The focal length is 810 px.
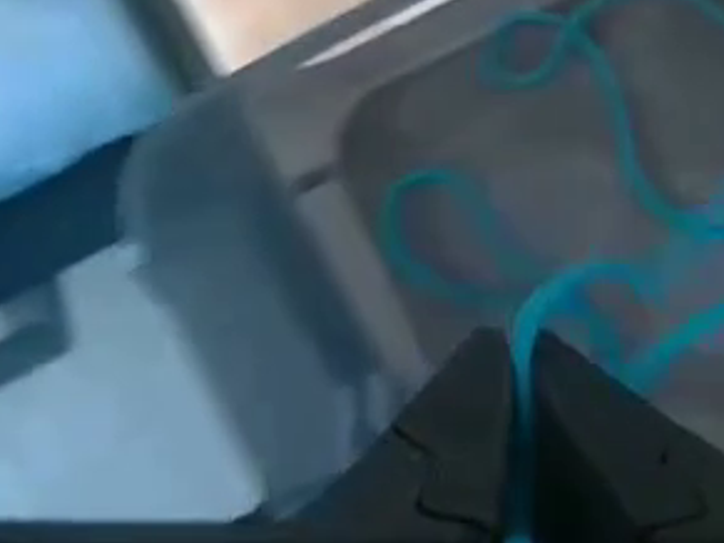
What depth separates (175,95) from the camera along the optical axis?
0.834 ft

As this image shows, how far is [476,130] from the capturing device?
0.218 meters

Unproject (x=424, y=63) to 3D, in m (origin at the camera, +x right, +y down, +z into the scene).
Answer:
(0.017, -0.056, 0.216)

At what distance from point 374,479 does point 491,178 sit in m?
0.163

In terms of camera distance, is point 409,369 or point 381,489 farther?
point 409,369

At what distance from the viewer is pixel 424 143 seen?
0.736ft

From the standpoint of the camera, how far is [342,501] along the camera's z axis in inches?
2.51

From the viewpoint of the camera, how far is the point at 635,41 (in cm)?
19.6

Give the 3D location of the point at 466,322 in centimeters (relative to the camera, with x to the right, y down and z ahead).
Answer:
(3.1, 1.5, 23.8)

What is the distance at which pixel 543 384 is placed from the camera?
0.287ft

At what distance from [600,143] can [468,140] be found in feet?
0.117

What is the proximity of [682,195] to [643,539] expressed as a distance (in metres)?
0.163

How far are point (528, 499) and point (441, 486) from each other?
0.104 feet

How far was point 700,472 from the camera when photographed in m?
0.066

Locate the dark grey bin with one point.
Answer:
(257, 175)

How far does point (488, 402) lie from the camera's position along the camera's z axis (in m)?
0.082

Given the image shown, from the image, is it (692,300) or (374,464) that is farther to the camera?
(692,300)

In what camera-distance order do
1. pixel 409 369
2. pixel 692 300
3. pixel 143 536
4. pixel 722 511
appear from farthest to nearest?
pixel 409 369 → pixel 692 300 → pixel 722 511 → pixel 143 536
